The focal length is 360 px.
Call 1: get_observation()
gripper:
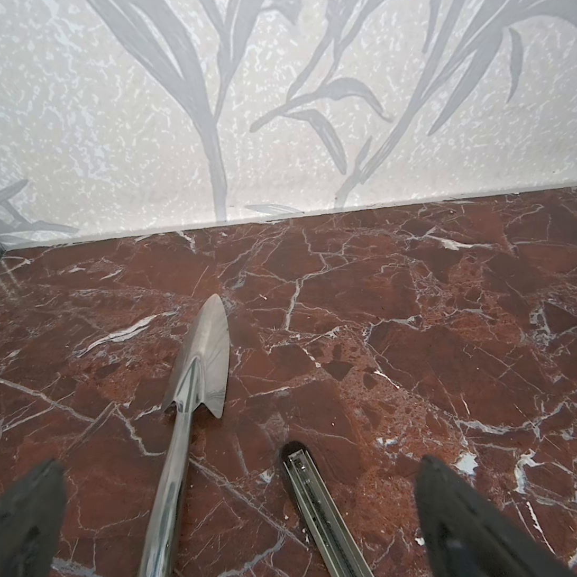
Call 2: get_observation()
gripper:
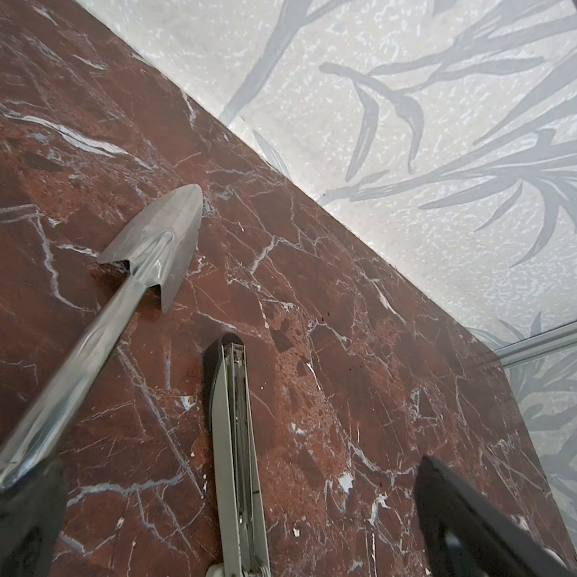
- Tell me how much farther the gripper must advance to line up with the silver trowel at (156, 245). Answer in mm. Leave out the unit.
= 195
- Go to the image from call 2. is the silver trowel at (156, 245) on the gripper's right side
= no
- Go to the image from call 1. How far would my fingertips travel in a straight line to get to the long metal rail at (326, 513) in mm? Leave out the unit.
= 219
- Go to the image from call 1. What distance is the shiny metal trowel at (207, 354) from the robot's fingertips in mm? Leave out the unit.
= 290
